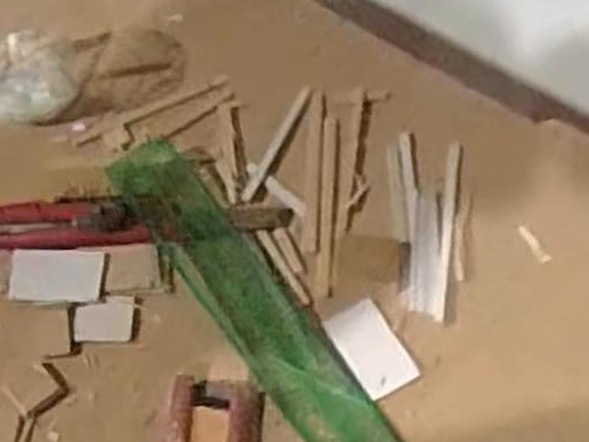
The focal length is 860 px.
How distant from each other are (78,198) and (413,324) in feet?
0.707

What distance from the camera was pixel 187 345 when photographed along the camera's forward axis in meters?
0.491

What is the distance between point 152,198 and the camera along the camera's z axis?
20.65 inches

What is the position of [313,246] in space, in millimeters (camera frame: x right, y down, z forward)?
(11, 16, 524)

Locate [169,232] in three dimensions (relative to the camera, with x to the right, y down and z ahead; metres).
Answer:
(-0.075, 0.007, 0.516)

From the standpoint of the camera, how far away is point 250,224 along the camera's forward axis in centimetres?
52.5

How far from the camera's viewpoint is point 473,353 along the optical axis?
488mm

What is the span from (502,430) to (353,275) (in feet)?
0.398

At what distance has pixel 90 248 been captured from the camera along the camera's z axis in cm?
51.3

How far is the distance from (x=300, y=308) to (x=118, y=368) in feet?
0.367

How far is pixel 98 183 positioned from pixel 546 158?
0.279 meters

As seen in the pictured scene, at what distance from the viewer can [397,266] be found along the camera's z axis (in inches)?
19.93

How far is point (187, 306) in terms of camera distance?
1.648 feet

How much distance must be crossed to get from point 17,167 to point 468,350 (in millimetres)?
298

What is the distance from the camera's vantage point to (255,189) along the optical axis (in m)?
0.542

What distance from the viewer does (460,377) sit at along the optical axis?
482mm

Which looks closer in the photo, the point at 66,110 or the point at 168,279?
the point at 168,279

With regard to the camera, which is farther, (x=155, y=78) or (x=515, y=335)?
(x=155, y=78)

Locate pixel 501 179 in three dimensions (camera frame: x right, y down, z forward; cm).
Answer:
(12.7, -2.4, 54.2)

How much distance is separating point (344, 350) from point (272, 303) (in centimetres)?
5.1
